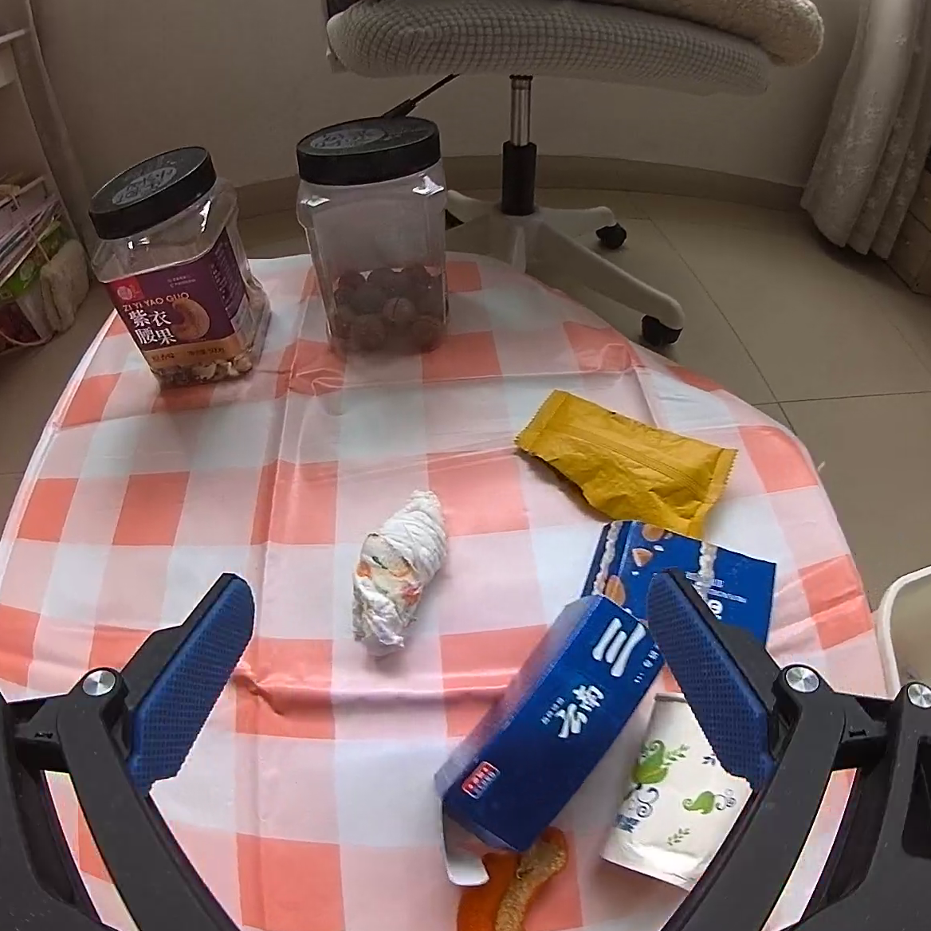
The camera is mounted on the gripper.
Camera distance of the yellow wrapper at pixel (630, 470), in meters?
Estimated at 0.271 meters.

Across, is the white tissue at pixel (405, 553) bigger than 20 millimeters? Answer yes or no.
yes

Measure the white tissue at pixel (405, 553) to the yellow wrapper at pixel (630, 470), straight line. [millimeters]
Estimated: 137 millimeters.

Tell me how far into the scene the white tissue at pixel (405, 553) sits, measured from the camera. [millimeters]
I'd estimate 236 millimeters.

